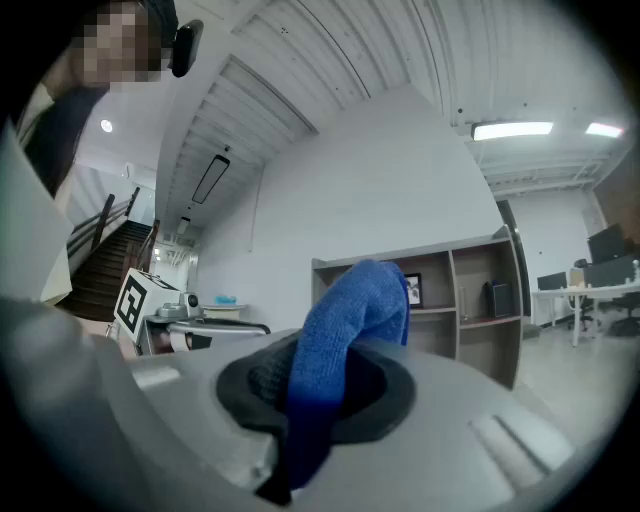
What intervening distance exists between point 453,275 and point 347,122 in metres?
1.557

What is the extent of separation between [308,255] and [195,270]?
3.771 m

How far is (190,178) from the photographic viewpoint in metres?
1.897

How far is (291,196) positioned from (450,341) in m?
1.515

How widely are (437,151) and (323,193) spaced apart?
82.9 centimetres

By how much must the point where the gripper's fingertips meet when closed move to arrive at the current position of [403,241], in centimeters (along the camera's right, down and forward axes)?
(43.0, -13.0, 60.7)

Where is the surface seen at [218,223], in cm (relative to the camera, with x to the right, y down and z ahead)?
(-203.1, -65.6, 261.9)

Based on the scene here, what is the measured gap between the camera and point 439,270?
1.848 ft

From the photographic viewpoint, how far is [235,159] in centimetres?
178.9

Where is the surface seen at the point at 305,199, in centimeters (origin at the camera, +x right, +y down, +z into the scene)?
(-13.0, -48.2, 122.2)

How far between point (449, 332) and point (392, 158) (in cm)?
102.5

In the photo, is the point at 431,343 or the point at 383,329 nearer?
the point at 383,329

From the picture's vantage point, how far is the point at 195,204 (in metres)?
2.558

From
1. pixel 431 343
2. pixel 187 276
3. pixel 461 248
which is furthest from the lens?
pixel 187 276

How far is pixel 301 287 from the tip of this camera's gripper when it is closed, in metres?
0.967

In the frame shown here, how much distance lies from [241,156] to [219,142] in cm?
36.3

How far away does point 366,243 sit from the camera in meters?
0.835

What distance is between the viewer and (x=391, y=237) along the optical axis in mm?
756

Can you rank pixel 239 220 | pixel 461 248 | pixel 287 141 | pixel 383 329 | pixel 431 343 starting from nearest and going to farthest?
1. pixel 383 329
2. pixel 461 248
3. pixel 431 343
4. pixel 287 141
5. pixel 239 220

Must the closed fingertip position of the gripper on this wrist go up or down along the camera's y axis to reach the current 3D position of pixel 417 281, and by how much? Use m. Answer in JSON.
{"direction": "down", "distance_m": 0.058}

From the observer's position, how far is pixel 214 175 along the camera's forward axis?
154.9 cm

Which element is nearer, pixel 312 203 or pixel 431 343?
pixel 431 343

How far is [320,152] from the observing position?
1.259 meters

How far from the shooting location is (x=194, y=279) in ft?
10.224

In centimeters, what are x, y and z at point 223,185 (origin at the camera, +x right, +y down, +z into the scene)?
(-171.0, -124.9, 223.3)

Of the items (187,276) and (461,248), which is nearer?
(461,248)

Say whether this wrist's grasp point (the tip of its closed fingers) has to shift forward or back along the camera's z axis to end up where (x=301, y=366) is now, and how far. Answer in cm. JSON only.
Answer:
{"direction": "back", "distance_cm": 3.3}
